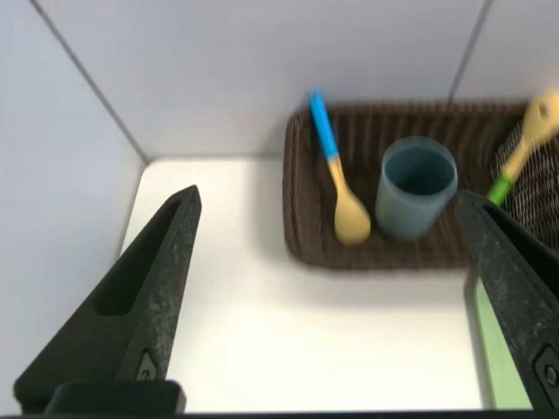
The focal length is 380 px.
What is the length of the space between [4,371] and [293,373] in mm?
258

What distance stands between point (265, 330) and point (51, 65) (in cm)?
35.0

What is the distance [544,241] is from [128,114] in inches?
20.16

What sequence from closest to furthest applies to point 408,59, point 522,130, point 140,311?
point 140,311
point 408,59
point 522,130

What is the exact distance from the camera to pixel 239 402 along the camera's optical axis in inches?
15.48

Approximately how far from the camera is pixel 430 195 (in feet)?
1.376

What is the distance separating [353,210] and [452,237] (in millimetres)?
130

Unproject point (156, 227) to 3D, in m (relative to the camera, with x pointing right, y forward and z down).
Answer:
(-0.033, 0.102, 0.005)

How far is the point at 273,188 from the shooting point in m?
0.522

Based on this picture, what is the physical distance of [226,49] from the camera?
388 mm

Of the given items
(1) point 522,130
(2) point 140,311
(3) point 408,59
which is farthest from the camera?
(1) point 522,130

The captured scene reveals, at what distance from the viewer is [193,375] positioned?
1.354 feet

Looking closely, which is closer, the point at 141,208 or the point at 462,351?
the point at 462,351

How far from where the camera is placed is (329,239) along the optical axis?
45.8 centimetres

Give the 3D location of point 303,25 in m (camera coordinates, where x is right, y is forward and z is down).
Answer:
(0.023, 0.355, -0.174)

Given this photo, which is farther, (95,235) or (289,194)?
(95,235)

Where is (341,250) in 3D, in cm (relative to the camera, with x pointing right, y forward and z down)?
(7.5, 45.1, 5.0)

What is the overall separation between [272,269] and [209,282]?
0.260ft

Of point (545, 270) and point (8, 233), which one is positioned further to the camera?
point (8, 233)

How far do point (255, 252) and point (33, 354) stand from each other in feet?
0.800

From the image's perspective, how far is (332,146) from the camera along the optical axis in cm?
42.5

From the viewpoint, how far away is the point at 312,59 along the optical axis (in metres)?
0.390

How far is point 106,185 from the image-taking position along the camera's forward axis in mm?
465
